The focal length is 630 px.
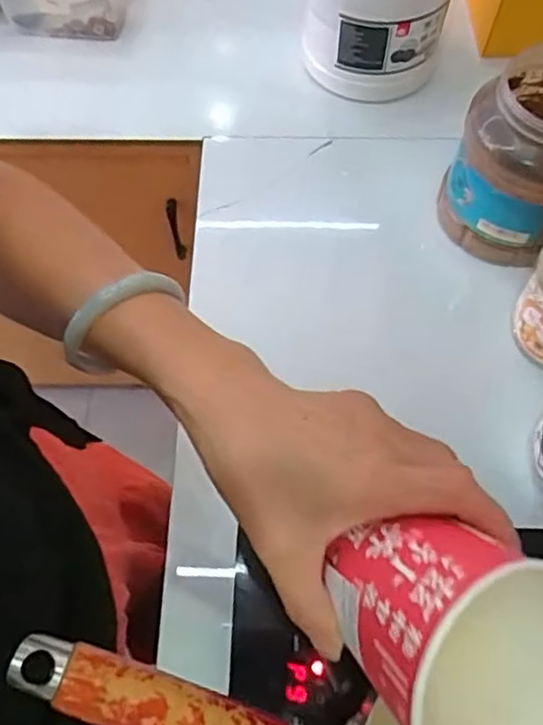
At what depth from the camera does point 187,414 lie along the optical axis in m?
0.302

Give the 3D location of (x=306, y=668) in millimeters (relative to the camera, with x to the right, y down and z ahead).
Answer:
(21, 178, 410)

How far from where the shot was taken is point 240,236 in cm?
80.3

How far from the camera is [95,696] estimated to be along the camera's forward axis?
0.984ft

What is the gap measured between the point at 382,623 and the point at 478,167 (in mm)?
410

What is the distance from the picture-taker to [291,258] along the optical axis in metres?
0.796

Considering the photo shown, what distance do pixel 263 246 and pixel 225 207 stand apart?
7.2cm

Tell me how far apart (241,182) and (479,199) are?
0.304 meters

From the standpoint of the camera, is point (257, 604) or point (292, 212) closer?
point (257, 604)

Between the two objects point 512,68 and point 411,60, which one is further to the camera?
point 411,60

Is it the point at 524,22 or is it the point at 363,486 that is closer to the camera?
the point at 363,486

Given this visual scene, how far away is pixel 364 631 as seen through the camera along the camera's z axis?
27.0 centimetres

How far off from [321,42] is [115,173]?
10.98 inches

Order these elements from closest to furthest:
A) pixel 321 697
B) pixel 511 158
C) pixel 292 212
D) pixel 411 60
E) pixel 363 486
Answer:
pixel 363 486 < pixel 321 697 < pixel 511 158 < pixel 411 60 < pixel 292 212

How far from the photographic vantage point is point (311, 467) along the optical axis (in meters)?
0.286

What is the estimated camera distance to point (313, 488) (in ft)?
0.935

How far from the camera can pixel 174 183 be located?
0.737 metres

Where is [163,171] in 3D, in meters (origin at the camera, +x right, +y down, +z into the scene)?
(-0.128, -0.227, 0.713)

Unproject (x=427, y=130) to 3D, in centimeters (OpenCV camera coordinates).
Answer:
(17.3, -25.9, 66.7)

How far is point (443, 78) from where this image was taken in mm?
682

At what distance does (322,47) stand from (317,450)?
1.739 feet

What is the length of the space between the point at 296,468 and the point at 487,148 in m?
0.376

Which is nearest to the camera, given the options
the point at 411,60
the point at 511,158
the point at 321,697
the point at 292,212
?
the point at 321,697
